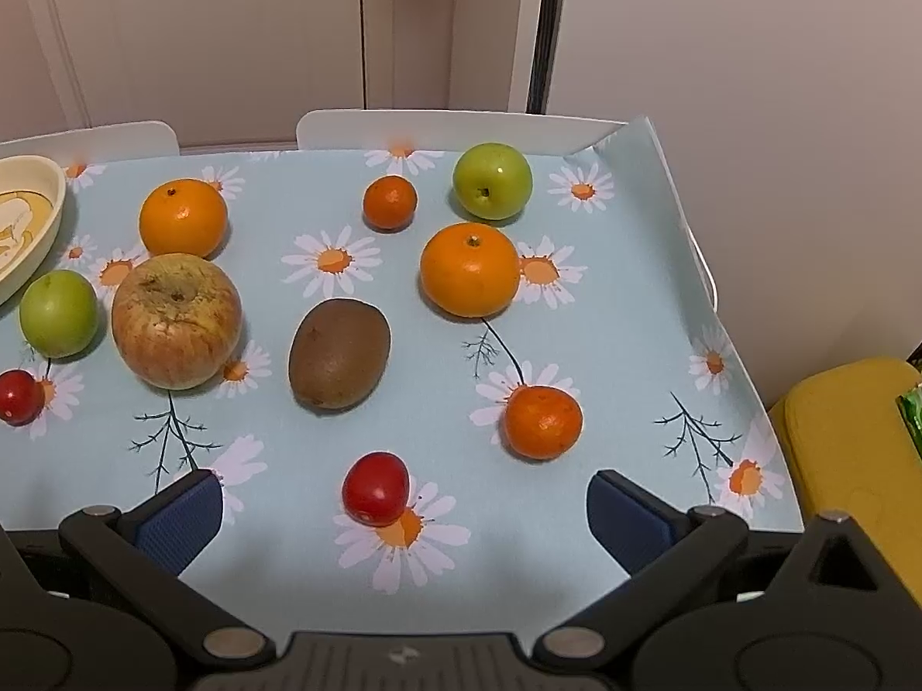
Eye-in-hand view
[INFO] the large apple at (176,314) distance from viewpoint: 27.0 cm
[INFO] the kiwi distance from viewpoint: 28.7 cm
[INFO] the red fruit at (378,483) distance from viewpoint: 25.3 cm
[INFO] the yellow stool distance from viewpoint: 62.9 cm
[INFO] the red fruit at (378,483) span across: 3.1 cm
